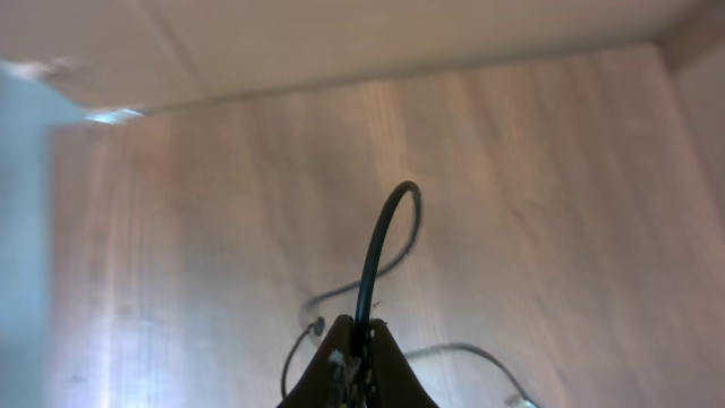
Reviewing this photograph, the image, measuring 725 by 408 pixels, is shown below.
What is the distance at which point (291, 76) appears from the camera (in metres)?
0.448

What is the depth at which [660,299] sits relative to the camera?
44.1 centimetres

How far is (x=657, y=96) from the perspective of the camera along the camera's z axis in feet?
1.655

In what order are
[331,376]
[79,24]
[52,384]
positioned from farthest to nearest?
[52,384] → [79,24] → [331,376]

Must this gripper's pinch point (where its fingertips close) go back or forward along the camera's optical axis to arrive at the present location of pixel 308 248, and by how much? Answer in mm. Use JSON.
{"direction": "forward", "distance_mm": 333}

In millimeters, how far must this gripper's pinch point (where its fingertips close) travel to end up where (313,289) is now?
333

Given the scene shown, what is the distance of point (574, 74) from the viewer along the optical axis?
1.650 feet

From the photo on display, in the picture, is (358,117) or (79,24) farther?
(358,117)

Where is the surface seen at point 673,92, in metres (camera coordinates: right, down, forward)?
(0.426, -0.154, 0.500)

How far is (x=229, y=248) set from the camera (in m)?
0.422

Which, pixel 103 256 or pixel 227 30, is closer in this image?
pixel 227 30

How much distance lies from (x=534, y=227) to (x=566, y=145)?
12.2cm

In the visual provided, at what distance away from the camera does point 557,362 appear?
417 millimetres

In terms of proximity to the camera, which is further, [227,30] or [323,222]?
[323,222]

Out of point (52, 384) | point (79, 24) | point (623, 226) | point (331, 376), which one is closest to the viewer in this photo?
point (331, 376)

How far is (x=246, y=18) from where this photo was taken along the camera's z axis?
0.344 meters

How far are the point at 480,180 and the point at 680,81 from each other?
313mm

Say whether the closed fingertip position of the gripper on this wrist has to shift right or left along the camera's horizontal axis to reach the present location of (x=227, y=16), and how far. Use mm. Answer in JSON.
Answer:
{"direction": "left", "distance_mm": 125}

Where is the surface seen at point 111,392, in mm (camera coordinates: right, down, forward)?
(-264, 197, 382)

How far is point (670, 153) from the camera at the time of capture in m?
0.486

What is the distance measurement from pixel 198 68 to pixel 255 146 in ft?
0.343

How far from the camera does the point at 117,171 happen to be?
0.433m

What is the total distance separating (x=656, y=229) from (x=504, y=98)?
0.832ft

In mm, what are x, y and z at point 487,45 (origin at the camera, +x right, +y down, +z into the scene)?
(157, -201, 462)

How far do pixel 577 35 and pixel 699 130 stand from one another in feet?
0.662

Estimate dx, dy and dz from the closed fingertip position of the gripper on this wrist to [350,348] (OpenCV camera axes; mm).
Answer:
(-2, -2, -15)

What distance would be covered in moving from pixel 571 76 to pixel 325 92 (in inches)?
13.28
